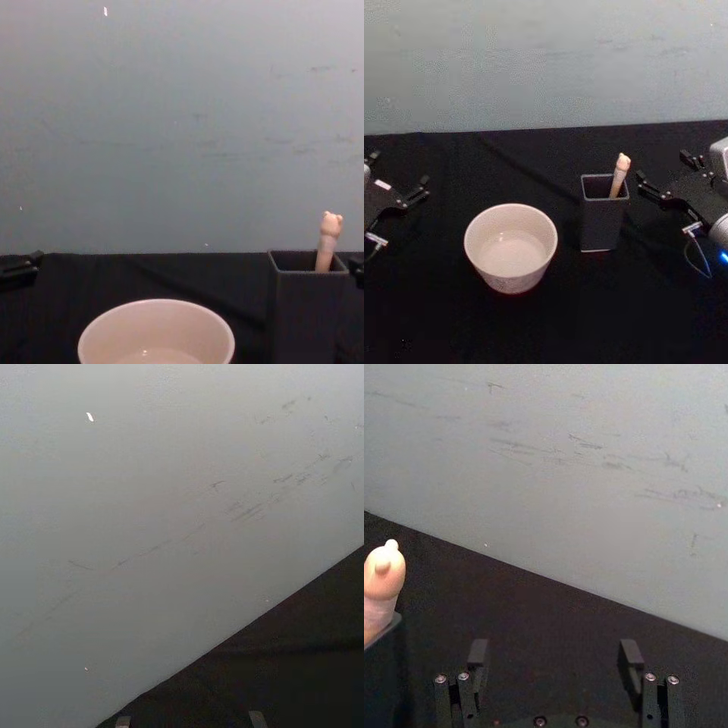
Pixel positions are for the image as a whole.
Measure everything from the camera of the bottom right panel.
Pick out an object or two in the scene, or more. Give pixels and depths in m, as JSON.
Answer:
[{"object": "handle", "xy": [376, 598], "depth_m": 0.128}]

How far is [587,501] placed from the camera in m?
0.39

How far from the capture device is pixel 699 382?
0.31m

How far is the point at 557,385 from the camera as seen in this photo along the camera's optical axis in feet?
1.14

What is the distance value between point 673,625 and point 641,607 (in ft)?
0.15

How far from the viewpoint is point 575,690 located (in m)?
0.29

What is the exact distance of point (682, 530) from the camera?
0.36 m

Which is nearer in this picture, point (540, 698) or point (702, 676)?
point (540, 698)

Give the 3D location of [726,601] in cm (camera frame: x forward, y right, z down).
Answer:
(37.7, 21.0, 6.6)

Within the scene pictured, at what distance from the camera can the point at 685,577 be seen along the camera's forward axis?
1.253 feet

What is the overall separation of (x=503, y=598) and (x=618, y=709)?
16.7 centimetres

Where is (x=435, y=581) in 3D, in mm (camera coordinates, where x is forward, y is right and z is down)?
(378, -131, 42)

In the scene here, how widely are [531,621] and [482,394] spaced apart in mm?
270

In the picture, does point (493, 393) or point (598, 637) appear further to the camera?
point (493, 393)

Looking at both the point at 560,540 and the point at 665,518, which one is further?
the point at 560,540

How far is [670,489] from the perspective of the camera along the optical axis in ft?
1.15

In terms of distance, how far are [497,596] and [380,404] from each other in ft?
1.00

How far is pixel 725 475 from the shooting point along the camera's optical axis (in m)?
0.33
